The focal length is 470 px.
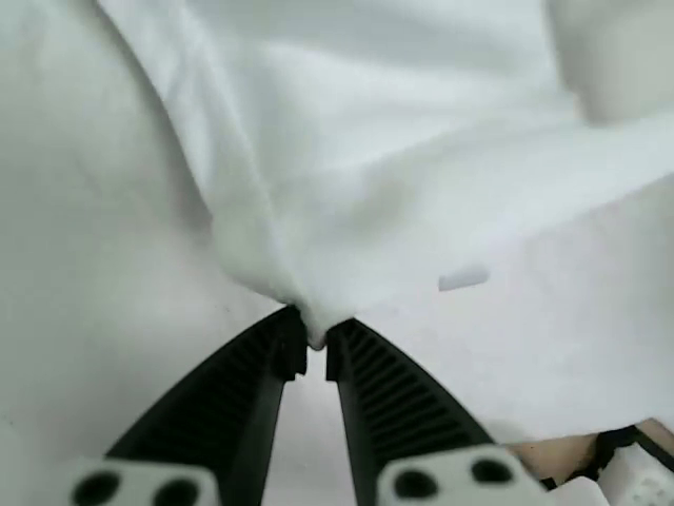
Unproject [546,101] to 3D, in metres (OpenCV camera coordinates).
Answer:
(0.065, -0.047, 0.147)

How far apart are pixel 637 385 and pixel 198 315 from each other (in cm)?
18.3

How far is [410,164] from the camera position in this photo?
0.149 meters

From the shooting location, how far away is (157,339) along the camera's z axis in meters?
0.182

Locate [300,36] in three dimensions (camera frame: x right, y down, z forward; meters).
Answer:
(-0.010, -0.061, 0.135)

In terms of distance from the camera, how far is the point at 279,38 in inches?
5.31

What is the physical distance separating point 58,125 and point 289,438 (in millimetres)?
149

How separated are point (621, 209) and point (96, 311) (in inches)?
7.49

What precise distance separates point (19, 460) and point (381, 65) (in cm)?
22.2

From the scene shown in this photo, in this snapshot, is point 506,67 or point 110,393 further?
point 110,393

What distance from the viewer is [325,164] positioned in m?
0.147

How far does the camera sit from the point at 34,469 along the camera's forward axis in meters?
0.212

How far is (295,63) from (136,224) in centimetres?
7.5

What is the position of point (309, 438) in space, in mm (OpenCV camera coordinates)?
(-12, 81, 209)

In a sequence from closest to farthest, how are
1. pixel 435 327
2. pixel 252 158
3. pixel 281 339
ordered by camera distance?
1. pixel 281 339
2. pixel 252 158
3. pixel 435 327

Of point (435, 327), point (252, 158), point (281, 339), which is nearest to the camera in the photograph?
point (281, 339)

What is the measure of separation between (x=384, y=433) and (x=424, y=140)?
93 mm

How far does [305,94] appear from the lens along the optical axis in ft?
0.461

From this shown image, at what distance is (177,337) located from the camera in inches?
7.16

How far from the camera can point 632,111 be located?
0.490 feet

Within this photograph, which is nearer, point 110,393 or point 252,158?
point 252,158

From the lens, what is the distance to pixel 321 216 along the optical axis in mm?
149
